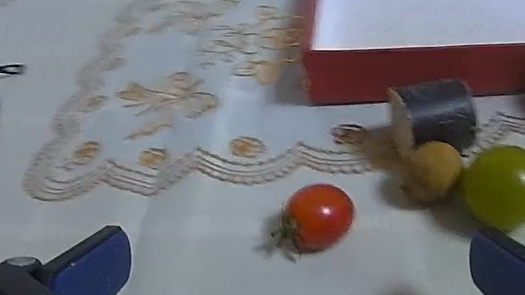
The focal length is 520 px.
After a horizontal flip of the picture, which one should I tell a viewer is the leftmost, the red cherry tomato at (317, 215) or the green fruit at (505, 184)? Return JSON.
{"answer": "the green fruit"}

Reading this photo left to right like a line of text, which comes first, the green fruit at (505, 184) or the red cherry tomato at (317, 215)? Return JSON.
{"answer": "the red cherry tomato"}

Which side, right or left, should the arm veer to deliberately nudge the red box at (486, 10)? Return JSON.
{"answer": "right"}

